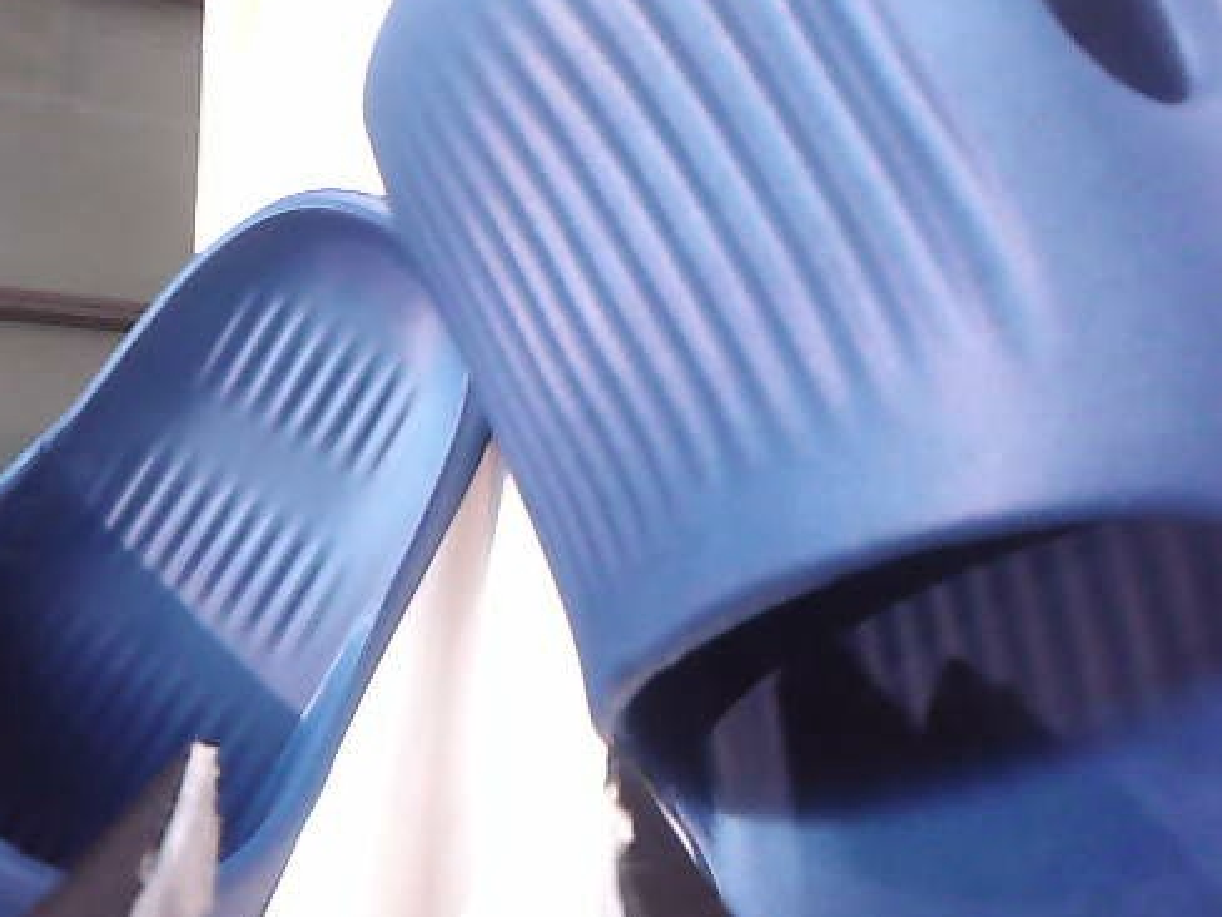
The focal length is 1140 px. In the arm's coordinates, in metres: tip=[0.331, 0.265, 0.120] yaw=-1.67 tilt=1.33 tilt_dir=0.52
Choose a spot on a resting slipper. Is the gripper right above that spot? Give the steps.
Resting slipper: at (877, 234)
Going straight down, the gripper lands at: (1040, 785)
Error right in the image ≈ 0.021 m (measured in the arm's xy plane; from this camera angle, the point appears left of the landing spot)
Error up in the image ≈ 0.047 m
Image right, in the arm's axes = (cos(yaw), sin(yaw)) = (cos(-1.67), sin(-1.67)) = (-0.099, -0.995)
Image up, in the arm's axes = (-sin(yaw), cos(yaw)) = (0.995, -0.099)
Move = error right × image right + error up × image up = 0.021 × (-0.099, -0.995) + 0.047 × (0.995, -0.099) = (0.045, -0.026) m
Goal = tip + move = (0.331, 0.265) + (0.045, -0.026) = (0.376, 0.239) m
Length of the move = √(0.045² + (-0.026)²) = 0.052 m
Lined up (within 0.02 m)? 0.052 ≥ 0.02, so no
